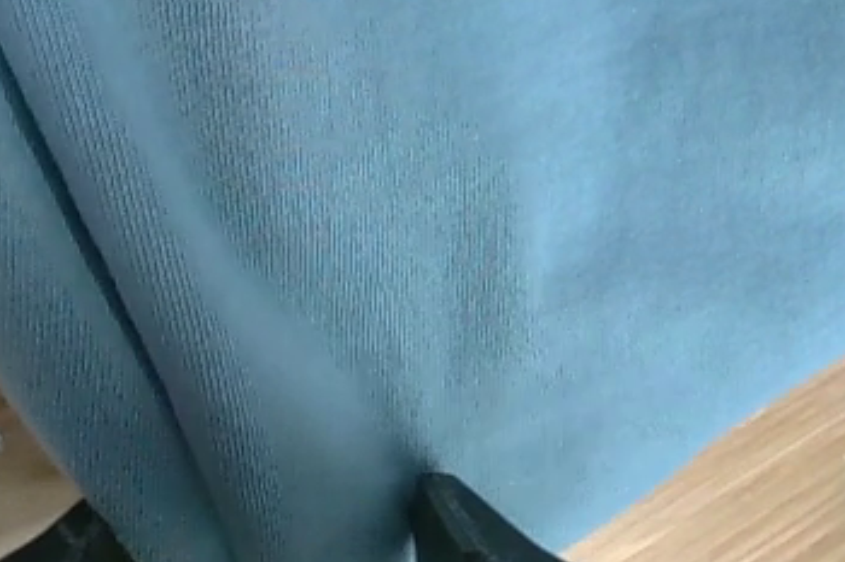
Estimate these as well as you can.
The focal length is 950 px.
the cloth at (331, 141) distance (gripper tips) ... 0.05 metres.
